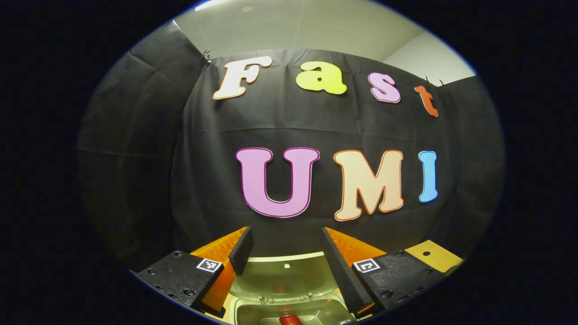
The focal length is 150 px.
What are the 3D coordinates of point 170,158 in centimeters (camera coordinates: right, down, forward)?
(-51.4, -2.3, 47.7)

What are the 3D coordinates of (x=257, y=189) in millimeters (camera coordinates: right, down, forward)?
(-118, 115, 530)

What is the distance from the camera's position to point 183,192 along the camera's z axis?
53.0 cm

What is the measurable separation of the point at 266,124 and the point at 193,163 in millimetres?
386

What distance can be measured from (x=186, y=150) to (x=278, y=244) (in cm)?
62.5

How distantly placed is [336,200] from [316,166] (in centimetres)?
16.3

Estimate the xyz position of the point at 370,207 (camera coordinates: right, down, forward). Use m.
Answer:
(0.331, 0.208, 0.497)

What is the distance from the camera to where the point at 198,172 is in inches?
21.88

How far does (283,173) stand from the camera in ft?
1.727

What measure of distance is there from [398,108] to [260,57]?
76.1 cm

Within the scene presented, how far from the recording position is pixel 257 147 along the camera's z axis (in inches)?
21.15

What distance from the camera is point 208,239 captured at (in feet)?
1.820

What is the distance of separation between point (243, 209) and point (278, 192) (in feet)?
0.566

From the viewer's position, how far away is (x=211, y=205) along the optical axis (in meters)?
0.555

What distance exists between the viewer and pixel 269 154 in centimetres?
52.8

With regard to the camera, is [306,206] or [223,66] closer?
[306,206]

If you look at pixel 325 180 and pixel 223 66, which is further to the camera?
pixel 223 66

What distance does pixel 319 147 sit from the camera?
522 mm

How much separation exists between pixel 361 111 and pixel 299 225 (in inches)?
23.37

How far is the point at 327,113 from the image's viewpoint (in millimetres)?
533
